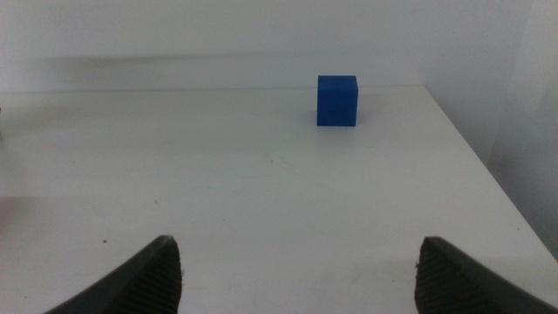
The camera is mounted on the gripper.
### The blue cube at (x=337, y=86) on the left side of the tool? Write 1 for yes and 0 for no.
0

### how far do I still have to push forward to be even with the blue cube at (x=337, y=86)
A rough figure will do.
about 40 centimetres

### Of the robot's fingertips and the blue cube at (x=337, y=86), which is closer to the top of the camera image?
the blue cube at (x=337, y=86)

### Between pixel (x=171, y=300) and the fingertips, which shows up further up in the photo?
the fingertips

